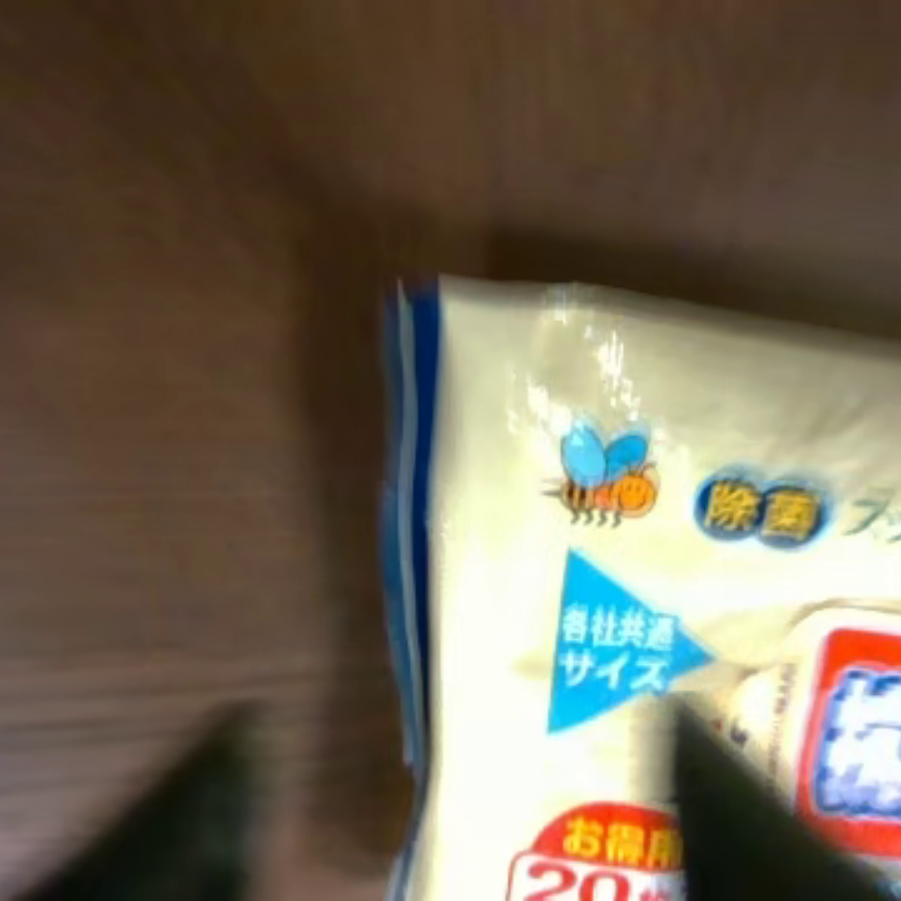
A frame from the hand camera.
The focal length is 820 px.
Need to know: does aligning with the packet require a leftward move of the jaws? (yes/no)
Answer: No.
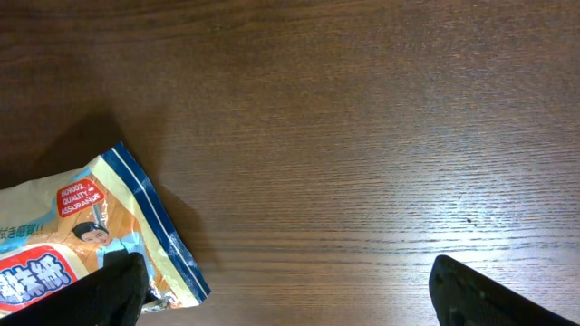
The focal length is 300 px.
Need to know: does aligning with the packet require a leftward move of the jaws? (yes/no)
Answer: Yes.
